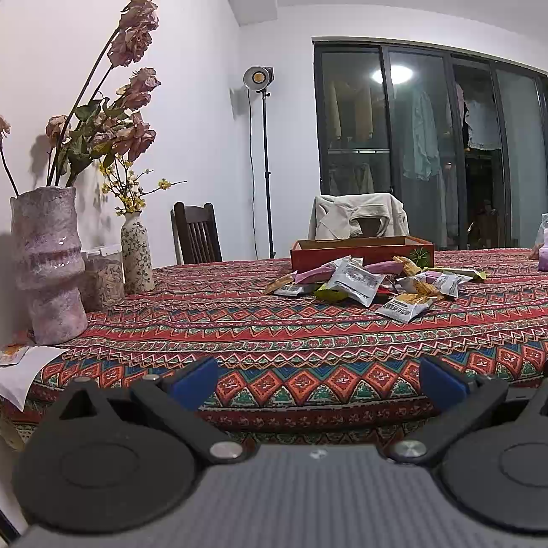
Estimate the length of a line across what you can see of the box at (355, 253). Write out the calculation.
True size ≈ 32.7 cm
Opposite edges: (291, 256), (433, 250)
Apparent size = √((433 − 291)² + (256 − 250)²) = 142 px
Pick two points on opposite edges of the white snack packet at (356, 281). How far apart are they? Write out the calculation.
True size ≈ 8.1 cm
Opposite edges: (334, 271), (377, 291)
Apparent size = √((377 − 334)² + (291 − 271)²) = 47 px
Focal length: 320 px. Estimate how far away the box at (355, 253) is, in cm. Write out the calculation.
Depth = focal length × true size ÷ apparent size = 320 × 32.7 ÷ 142 = 73.7 cm
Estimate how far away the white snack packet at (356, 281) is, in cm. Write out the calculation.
Depth = focal length × true size ÷ apparent size = 320 × 8.1 ÷ 47 = 55.1 cm
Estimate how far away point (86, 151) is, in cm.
37.3
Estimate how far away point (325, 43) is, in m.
2.049
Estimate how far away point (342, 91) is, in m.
2.219
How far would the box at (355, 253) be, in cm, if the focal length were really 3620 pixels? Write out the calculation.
Depth = focal length × true size ÷ apparent size = 3620 × 32.7 ÷ 142 = 833.6 cm
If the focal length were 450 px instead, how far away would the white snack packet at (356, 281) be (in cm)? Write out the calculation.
Depth = focal length × true size ÷ apparent size = 450 × 8.1 ÷ 47 = 77.6 cm
